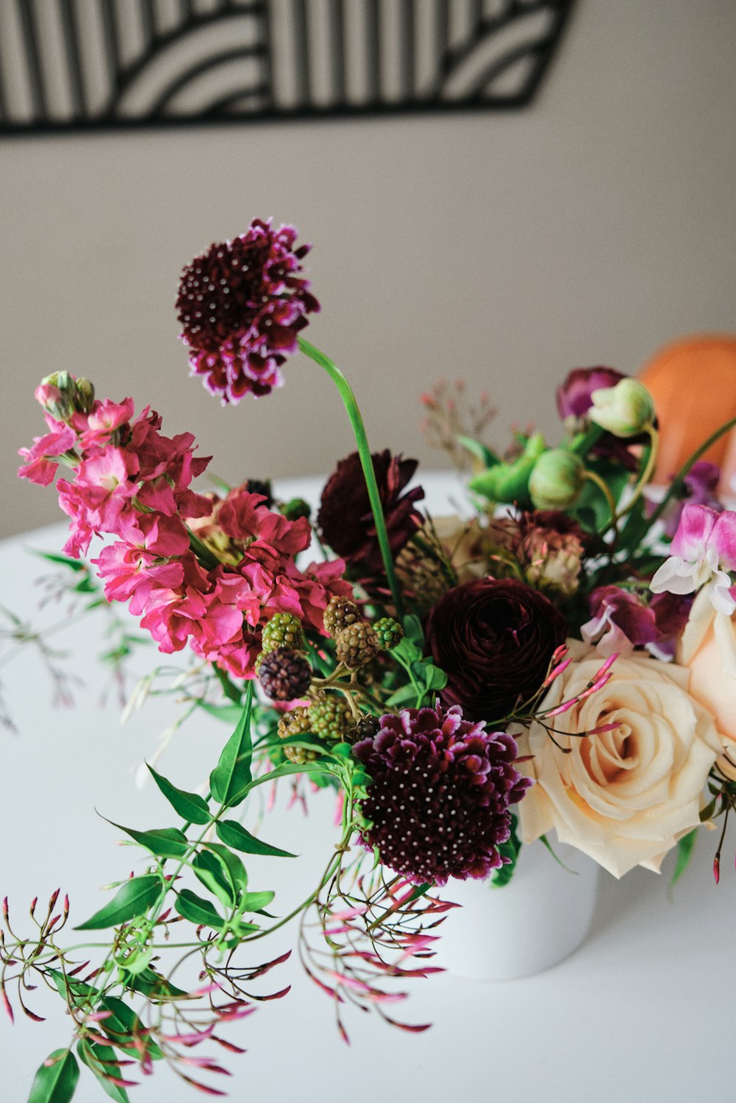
The green flower stem located at <364, 463> measures 0.4 centimetres across.
Width-wise, the cream rose located at <619, 763> comes in at 8.5 centimetres.
A gripper closing on the dark red ranunculus located at <493, 644> needs an opening of about 5.8 centimetres.
The dark burgundy scabiosa flower located at <245, 309> is approximately 5.0 centimetres in width.
The estimated length of the green leaf located at <235, 760> is 4.7 centimetres.
The real-world length of the dark burgundy scabiosa flower located at <245, 309> comes to approximately 7.2 centimetres.
The green flower stem located at <364, 463> is at a depth of 53.7 centimetres.
Looking at the cream rose located at <619, 763> and the white ceramic vase, what sits nearer the lens is the cream rose.
